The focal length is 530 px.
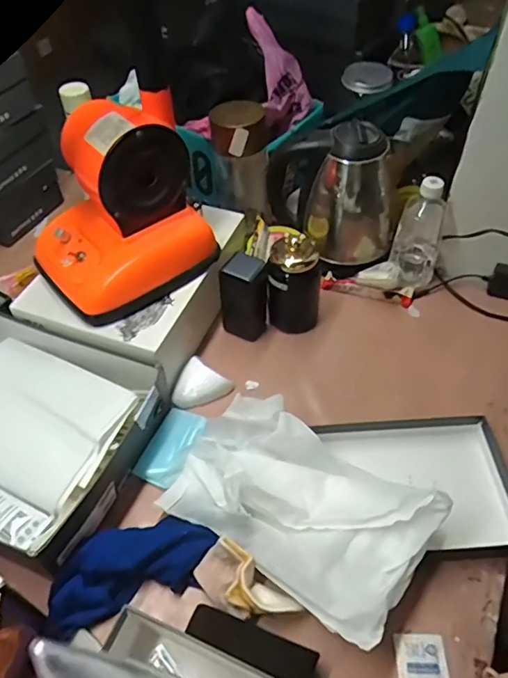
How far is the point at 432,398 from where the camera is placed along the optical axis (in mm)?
770

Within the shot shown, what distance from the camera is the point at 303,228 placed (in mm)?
854

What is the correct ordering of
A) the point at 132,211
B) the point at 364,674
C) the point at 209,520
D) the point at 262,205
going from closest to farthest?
1. the point at 364,674
2. the point at 209,520
3. the point at 132,211
4. the point at 262,205

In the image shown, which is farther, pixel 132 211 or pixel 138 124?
pixel 132 211

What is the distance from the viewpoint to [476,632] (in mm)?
550

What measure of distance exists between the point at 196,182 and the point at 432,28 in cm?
60.6

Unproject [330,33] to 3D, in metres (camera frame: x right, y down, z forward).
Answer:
(0.144, -0.578, 0.998)

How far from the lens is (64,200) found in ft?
3.34

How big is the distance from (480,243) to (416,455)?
34.5cm

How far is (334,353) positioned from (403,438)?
0.17m

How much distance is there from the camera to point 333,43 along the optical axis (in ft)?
3.31

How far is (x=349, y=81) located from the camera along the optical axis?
37.84 inches

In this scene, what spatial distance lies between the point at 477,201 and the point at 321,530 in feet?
1.84

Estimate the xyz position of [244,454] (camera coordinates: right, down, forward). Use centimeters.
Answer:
(-1.1, 13.6, 61.8)

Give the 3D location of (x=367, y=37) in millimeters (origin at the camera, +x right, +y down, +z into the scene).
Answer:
(209, -558, 977)

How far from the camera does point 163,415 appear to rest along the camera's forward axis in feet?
2.28

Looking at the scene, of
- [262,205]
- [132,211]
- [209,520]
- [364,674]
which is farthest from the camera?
[262,205]

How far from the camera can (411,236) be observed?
2.807 ft

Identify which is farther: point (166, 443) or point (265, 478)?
point (166, 443)

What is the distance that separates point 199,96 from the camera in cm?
90.8

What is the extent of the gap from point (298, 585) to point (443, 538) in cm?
18.9

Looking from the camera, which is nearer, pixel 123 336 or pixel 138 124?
pixel 138 124

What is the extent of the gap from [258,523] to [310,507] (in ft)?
0.21
